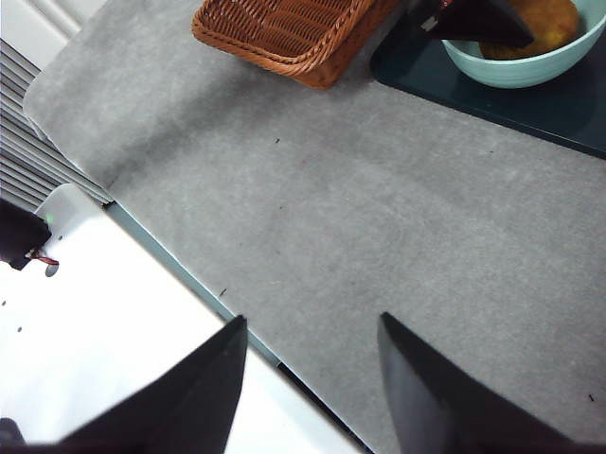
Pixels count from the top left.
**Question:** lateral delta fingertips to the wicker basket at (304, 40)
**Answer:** 7 millimetres left

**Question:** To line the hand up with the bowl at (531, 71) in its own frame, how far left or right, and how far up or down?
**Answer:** 149 millimetres right, then 65 millimetres up

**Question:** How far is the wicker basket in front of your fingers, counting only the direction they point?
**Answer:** 394 millimetres

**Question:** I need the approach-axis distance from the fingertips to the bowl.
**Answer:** 205 millimetres

